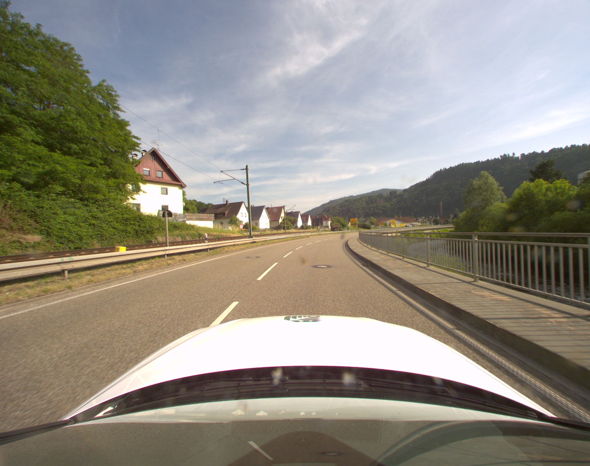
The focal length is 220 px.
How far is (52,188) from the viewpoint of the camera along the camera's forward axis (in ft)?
46.3

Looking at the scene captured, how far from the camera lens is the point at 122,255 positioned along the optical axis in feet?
25.0

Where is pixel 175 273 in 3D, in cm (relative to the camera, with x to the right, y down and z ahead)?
(-438, 146, 781)

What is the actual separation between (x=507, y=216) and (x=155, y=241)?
4258cm

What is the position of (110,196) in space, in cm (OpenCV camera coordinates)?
(-1450, -269, 1699)

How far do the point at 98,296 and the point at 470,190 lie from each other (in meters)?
55.7

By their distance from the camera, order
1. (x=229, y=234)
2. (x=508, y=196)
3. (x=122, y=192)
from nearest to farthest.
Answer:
(x=122, y=192), (x=229, y=234), (x=508, y=196)

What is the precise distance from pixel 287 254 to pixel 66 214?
14.1 m

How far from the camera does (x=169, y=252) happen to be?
395 inches

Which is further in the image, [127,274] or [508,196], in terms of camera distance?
[508,196]

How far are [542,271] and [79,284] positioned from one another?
10234mm

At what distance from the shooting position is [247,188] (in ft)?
76.8

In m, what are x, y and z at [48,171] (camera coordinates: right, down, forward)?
(-14.52, -3.43, 12.78)

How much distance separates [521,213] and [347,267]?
34.1 m

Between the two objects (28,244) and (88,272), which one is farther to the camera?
(28,244)

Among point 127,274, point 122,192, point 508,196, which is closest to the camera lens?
point 127,274

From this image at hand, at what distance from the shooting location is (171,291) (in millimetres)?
5461

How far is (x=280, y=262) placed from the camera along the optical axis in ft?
35.3

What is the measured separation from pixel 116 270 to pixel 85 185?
13.2 metres

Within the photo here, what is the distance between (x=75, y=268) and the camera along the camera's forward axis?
6444 millimetres

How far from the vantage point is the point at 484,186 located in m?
42.3

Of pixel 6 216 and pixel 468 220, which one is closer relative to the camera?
pixel 6 216

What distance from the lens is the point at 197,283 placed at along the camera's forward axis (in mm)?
6364
